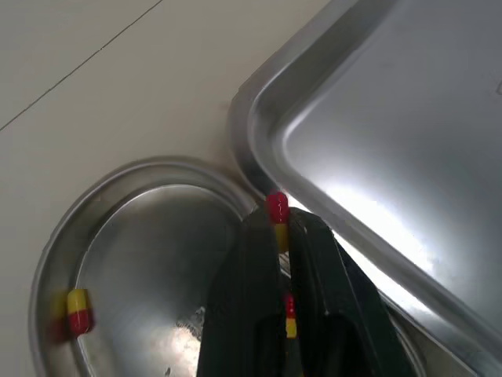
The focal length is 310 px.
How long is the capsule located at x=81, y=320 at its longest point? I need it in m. The true length of the capsule located at x=81, y=320, not its pixel size, is 0.021 meters.
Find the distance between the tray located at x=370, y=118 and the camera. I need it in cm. The tray located at x=370, y=118 has a depth from the camera of 18.1 centimeters.
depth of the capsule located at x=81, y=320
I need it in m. The distance between the lens and the capsule located at x=81, y=320 is 0.142 meters.
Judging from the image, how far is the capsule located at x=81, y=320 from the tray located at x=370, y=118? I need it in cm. The tray located at x=370, y=118 lies at a distance from the capsule located at x=81, y=320 of about 18.6 centimeters.
